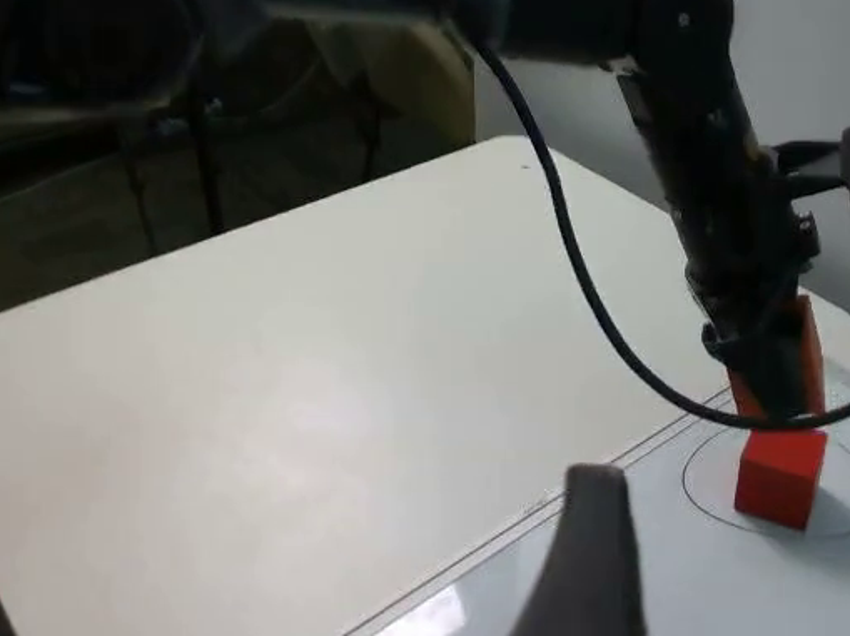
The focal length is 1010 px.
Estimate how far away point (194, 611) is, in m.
0.649
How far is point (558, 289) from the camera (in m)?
0.953
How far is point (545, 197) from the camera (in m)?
1.104
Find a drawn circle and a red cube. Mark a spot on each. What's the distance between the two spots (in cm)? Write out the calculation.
Drawn circle: pixel (842, 511), depth ≈ 71.5 cm
Red cube: pixel (779, 473), depth ≈ 67.7 cm
Gap in the image plane ≈ 6.4 cm
Depth gap = 71.5 − 67.7 = 3.8 cm
Distance = √(gap in the image plane² + depth gap²) = √(6.4² + 3.8²) = 7.4 cm
